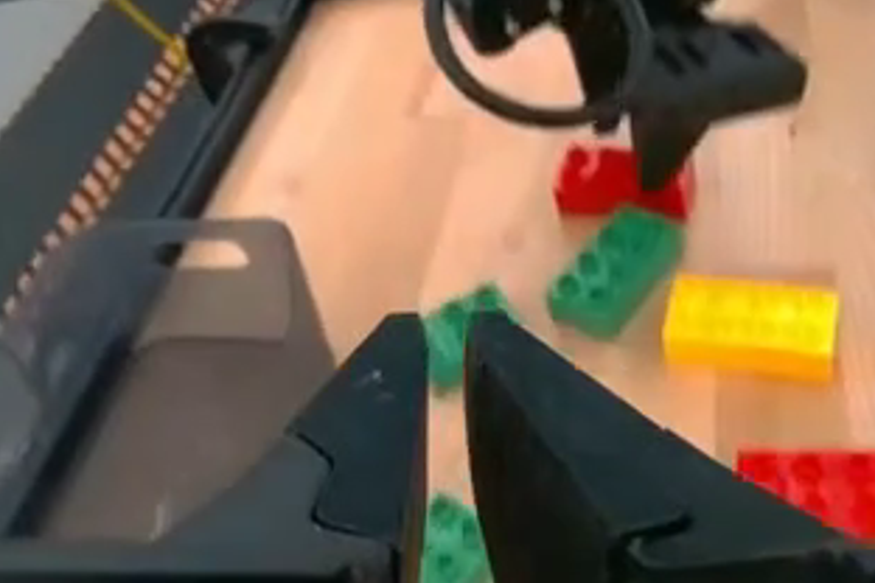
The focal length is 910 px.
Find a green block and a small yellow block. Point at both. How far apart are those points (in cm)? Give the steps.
Green block: pixel (626, 259), depth ≈ 40.9 cm
Small yellow block: pixel (747, 326), depth ≈ 36.5 cm
Offset in the image plane ≈ 4.3 cm
Depth offset = 40.9 - 36.5 = 4.4 cm
Straight-line distance = sqrt(offset in the image plane^2 + depth offset^2) = sqrt(4.3^2 + 4.4^2) = 6.2 cm
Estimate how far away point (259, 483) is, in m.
0.067
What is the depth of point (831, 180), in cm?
42.9
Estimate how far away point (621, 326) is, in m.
0.404
